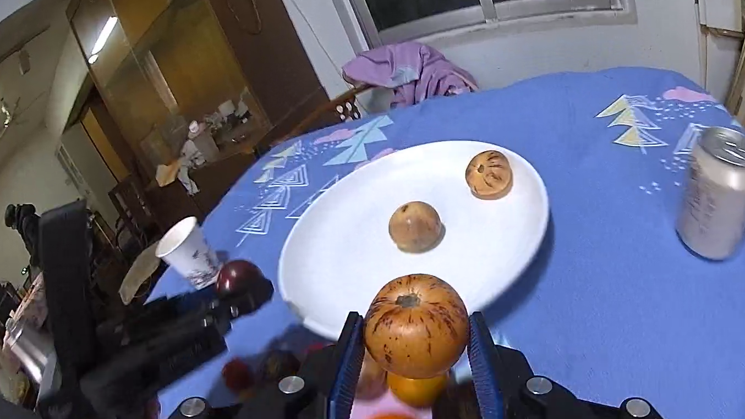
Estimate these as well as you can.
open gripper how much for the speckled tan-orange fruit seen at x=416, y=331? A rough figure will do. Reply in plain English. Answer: About 4 centimeters across.
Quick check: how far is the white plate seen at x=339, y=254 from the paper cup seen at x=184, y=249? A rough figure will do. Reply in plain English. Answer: Straight line: 21 centimeters.
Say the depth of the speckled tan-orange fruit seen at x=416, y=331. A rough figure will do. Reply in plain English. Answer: That's 11 centimeters.
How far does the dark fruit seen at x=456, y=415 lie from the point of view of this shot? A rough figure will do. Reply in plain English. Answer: Looks like 18 centimeters.
